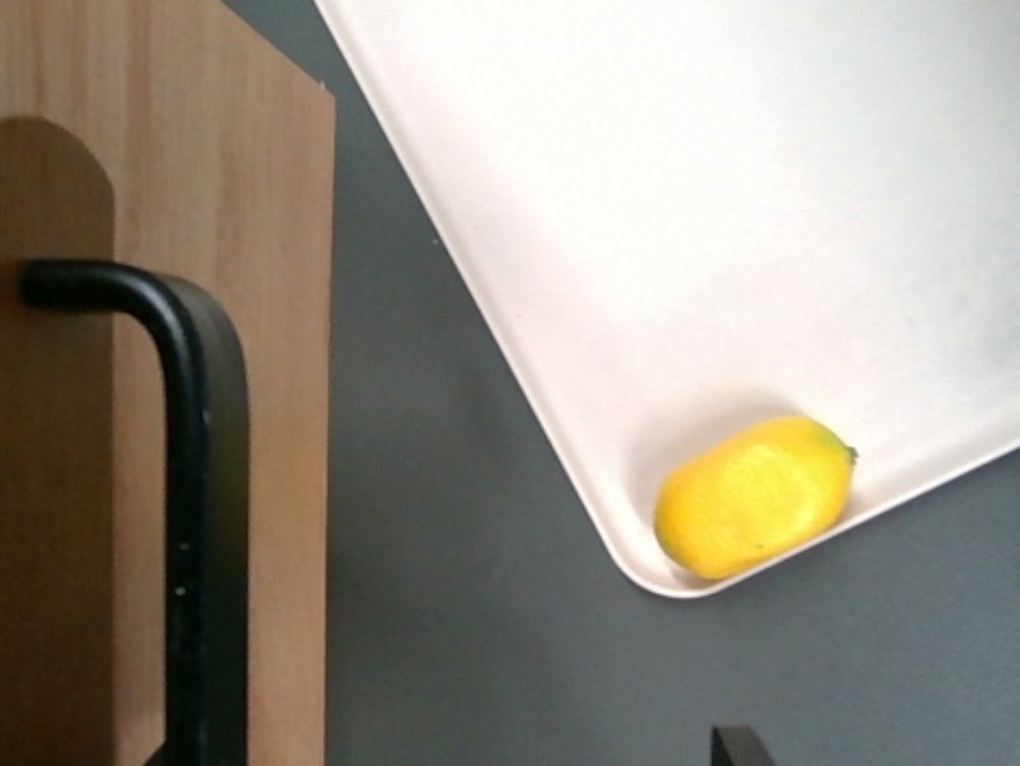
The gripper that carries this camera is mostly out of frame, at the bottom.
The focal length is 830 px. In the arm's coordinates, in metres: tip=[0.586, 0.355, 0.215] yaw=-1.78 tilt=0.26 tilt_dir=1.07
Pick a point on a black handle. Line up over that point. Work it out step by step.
Black handle: pixel (205, 585)
Spot straight below the gripper: (615, 546)
Gap right in the picture ~ -0.023 m
Gap up in the picture ~ 0.038 m (measured in the arm's xy plane; from this camera angle, the point appears below the landing spot)
Picture right, in the arm's axes = (cos(yaw), sin(yaw)) = (cos(-1.78), sin(-1.78)) = (-0.208, -0.978)
Picture up, in the arm's axes = (-sin(yaw), cos(yaw)) = (0.978, -0.208)
Move = gap right * picture right + gap up * picture up = -0.023 * (-0.208, -0.978) + 0.038 * (0.978, -0.208) = (0.042, 0.015) m
New position = tip + move = (0.586, 0.355) + (0.042, 0.015) = (0.628, 0.370) m
Length of the move = sqrt(0.042**2 + 0.015**2) = 0.045 m
Lined up to begin with (within 0.02 m)? 0.045 >= 0.02, so no
